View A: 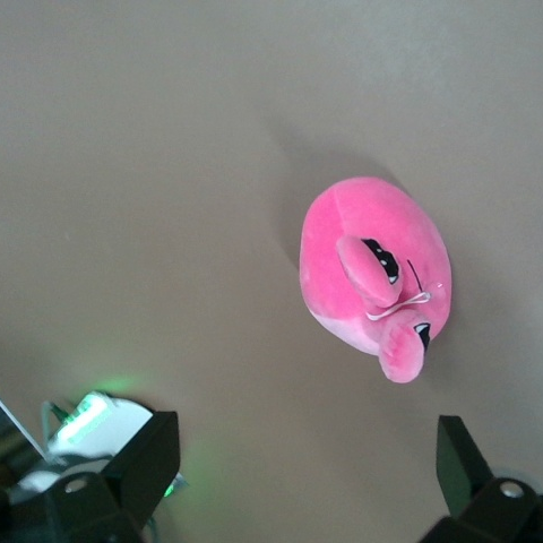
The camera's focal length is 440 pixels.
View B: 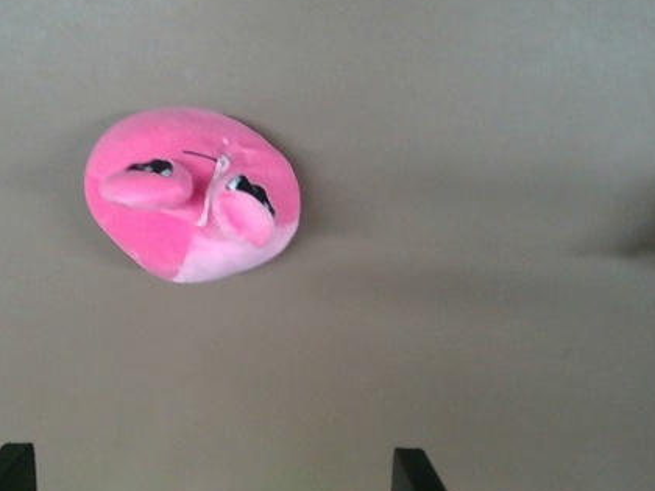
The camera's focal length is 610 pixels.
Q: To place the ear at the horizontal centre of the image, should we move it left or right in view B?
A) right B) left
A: A) right
